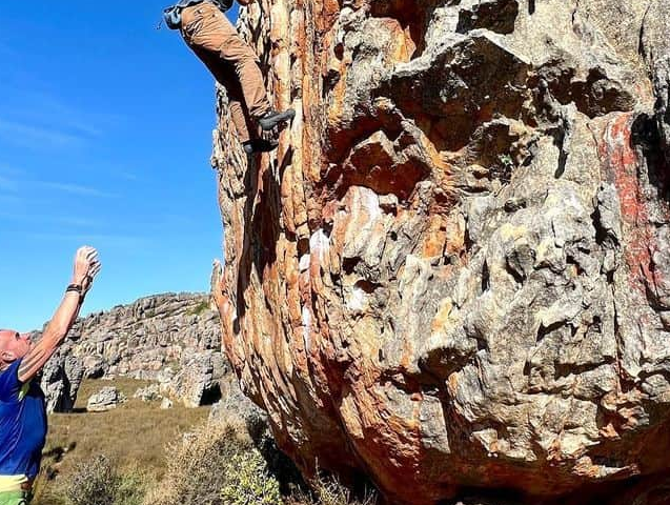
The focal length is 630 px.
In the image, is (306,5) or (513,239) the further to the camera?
(306,5)

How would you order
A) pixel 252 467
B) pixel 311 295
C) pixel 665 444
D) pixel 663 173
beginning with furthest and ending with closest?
pixel 252 467, pixel 311 295, pixel 665 444, pixel 663 173

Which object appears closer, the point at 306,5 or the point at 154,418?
the point at 306,5

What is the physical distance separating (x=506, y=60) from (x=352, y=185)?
55.0 inches

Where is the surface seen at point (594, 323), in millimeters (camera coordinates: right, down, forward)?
(1447, 395, 3365)

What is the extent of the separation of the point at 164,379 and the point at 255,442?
2830 cm

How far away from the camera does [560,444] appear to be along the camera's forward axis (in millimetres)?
3634

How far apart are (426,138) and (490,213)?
0.71 metres

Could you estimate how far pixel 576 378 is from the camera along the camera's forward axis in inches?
136

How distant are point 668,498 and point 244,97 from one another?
15.1 ft

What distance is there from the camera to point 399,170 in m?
4.41

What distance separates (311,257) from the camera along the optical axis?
4.89 metres

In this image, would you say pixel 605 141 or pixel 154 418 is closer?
pixel 605 141

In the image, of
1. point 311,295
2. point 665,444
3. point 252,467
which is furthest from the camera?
point 252,467

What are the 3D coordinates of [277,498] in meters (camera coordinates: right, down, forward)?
(-0.77, 3.34, 8.46)

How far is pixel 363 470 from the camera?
596cm

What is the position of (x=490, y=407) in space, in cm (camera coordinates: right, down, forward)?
(91, 91, 357)

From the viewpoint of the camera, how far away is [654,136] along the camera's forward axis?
10.6 feet

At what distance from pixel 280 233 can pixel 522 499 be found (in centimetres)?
292

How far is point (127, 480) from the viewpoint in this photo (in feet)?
36.9

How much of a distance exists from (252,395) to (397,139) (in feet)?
13.6

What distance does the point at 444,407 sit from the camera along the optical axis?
3988 mm

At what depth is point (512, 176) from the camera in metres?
4.07
